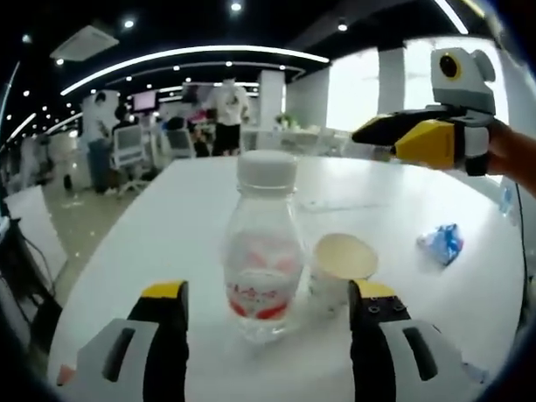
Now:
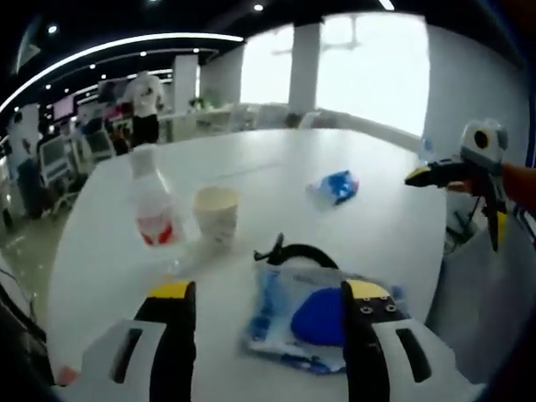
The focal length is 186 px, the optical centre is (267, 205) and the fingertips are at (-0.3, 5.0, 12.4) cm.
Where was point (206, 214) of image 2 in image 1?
[330, 276]
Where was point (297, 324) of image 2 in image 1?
out of view
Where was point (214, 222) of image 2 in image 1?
[338, 289]
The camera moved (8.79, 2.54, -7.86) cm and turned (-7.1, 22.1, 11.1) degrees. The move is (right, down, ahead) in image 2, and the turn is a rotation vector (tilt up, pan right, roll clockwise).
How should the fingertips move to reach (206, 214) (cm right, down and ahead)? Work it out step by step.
In image 1: (330, 276)
Lens distortion: too large to triangulate
Depth by eye ≈ 23.9 cm
Right of the camera ≈ -8.1 cm
Down from the camera ≈ 1.2 cm
From the fingertips = (right, down, depth) − fingertips = (-8.1, 1.2, 23.9) − (-0.3, 5.0, 12.4) = (-7.8, -3.8, 11.5) cm
Would the fingertips close on that exact spot? no
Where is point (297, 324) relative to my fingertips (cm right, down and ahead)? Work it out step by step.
In image 1: out of view, so can't triangulate
Depth by eye ≈ 17.0 cm
Right of the camera ≈ 3.3 cm
Down from the camera ≈ 12.9 cm
From the fingertips = (right, down, depth) − fingertips = (3.3, 12.9, 17.0) − (-0.3, 5.0, 12.4) = (3.6, 7.9, 4.6) cm
Would the fingertips close on that exact spot? no
